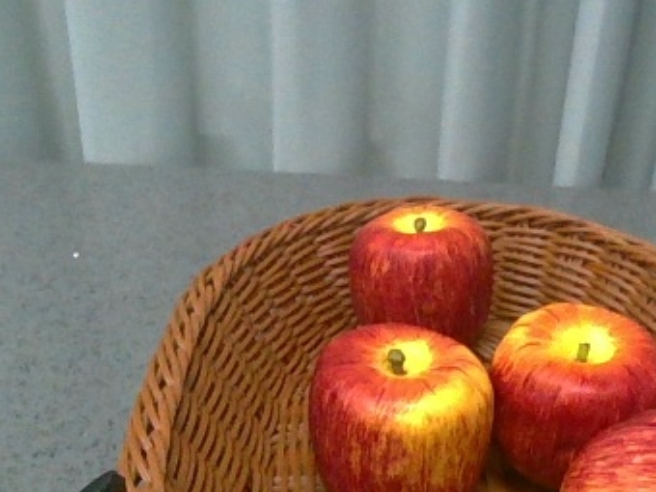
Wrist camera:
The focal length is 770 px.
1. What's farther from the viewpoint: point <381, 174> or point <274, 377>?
point <381, 174>
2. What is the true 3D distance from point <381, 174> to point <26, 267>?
~31.9cm
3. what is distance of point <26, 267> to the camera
~51.1cm
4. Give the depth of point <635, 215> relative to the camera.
~60.2cm
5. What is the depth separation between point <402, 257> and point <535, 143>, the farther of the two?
~32.8cm
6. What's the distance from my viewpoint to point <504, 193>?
~65.2cm
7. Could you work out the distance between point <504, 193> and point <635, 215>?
~10.8cm
